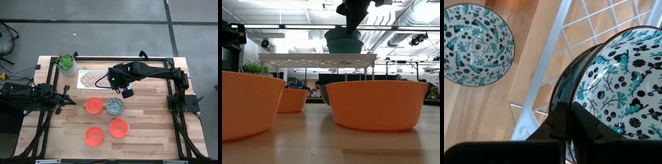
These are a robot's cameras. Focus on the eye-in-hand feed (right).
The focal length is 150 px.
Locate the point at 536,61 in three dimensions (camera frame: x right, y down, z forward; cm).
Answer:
(-3.3, -4.4, 31.8)

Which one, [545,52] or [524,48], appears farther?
[524,48]

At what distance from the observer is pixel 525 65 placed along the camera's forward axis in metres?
0.313

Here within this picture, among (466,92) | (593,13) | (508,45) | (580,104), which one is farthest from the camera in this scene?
(593,13)

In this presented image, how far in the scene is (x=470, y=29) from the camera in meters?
0.258

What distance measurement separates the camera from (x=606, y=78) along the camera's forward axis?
0.505 feet

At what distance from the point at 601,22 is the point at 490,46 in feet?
0.805

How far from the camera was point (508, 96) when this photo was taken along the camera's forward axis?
1.024 ft

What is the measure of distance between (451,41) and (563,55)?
0.208m

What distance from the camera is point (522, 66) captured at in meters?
0.311

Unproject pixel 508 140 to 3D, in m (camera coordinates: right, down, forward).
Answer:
(-0.096, 0.124, 0.327)

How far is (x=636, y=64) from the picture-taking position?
15.1cm

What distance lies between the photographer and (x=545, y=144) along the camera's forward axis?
3.5 centimetres

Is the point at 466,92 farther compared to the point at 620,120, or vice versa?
the point at 466,92

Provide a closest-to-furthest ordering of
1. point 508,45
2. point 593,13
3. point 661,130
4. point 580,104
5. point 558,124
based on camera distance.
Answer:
point 558,124, point 580,104, point 661,130, point 508,45, point 593,13

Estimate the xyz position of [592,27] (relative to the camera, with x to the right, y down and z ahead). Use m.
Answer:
(0.089, -0.123, 0.344)

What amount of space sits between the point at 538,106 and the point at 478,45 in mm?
166

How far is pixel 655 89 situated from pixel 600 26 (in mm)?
240

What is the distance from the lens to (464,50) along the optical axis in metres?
0.264

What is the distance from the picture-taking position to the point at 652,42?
0.426 feet

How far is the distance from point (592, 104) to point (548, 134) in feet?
0.319

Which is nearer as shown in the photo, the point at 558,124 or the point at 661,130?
the point at 558,124

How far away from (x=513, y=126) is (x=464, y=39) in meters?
0.192
